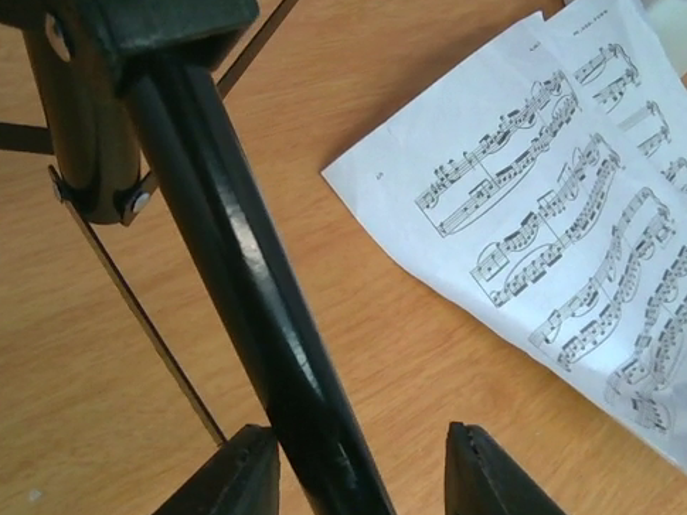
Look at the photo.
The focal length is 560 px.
### Determine the additional camera distance of the spot at pixel (480, 353) over the spot at pixel (163, 483). (in centimeters) Just the number.
6.8

### How far does the spot at pixel (390, 396) lie from the point of view of this shot? (in centimeters) Just the number.
24.4

### Give me the depth of the spot at pixel (368, 77). (in centimeters) Just the number.
31.5

### camera to the spot at pixel (503, 402) distance pls
(in centimeters) Just the number.
26.3

### Could you check which is nearer to the camera, the spot at pixel (565, 231) or the spot at pixel (190, 309)?
spot at pixel (190, 309)

### Give an estimate of the distance between the spot at pixel (480, 353) and the spot at pixel (503, 402). (in centimeters) Just the number.
2.6

### What's the spatial distance between the spot at pixel (190, 309) and the spot at pixel (368, 77)? (in centimeters) Just the number.
16.9

